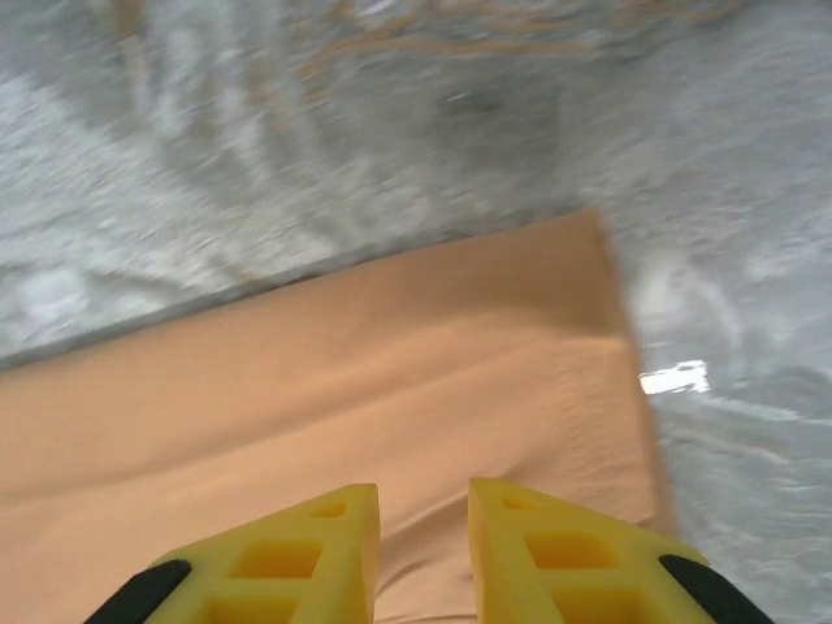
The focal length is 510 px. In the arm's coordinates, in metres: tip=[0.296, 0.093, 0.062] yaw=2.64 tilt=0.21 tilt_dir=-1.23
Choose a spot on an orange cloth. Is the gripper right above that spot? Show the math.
Orange cloth: at (414, 373)
Going straight down, the gripper lands at: (450, 386)
Offset right in the image ≈ -0.010 m
Offset up in the image ≈ 0.004 m
Image right, in the arm's axes = (cos(yaw), sin(yaw)) = (cos(2.64), sin(2.64)) = (-0.877, 0.481)
Image up, in the arm's axes = (-sin(yaw), cos(yaw)) = (-0.481, -0.877)
Move = offset right × image right + offset up × image up = -0.010 × (-0.877, 0.481) + 0.004 × (-0.481, -0.877) = (0.007, -0.008) m
Target = tip + move = (0.296, 0.093) + (0.007, -0.008) = (0.303, 0.085) m
Distance to move = √(0.007² + (-0.008)²) = 0.011 m
Lined up (within 0.02 m)? 0.011 < 0.02, so yes
